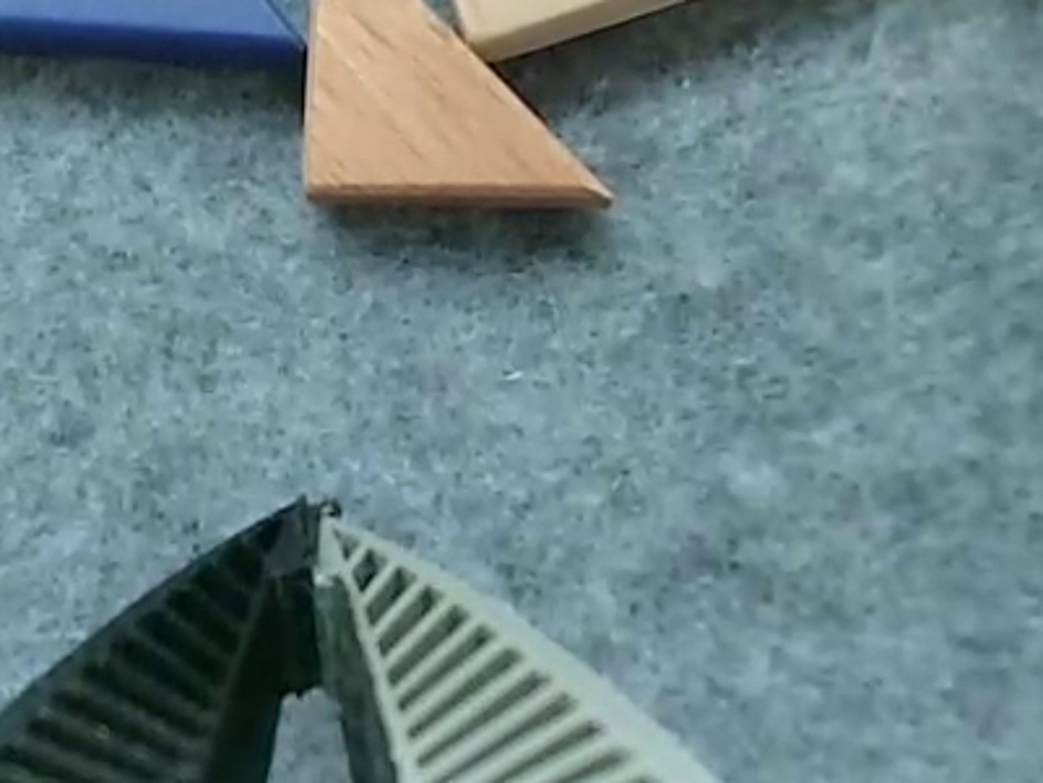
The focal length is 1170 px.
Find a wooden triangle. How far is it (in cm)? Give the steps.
Pixel: (420, 107)
Edge pixels: (313, 199), (468, 48)
Size in the image = √((468 - 313)² + (199 - 48)²) = 216 px
Physical size ≈ 2.4 cm
Depth = focal length × physical size / size in the image = 1170 × 2.4 / 216 = 13.0 cm
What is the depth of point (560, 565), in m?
0.132
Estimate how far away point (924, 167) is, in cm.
13.1
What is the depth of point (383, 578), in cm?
11.5
